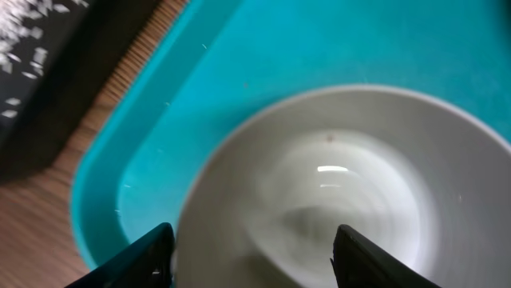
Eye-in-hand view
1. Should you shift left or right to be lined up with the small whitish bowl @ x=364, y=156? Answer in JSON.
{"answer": "right"}
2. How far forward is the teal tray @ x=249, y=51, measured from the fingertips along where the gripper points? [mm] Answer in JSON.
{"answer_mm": 71}
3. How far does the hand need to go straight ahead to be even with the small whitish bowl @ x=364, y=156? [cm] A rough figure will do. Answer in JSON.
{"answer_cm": 4}
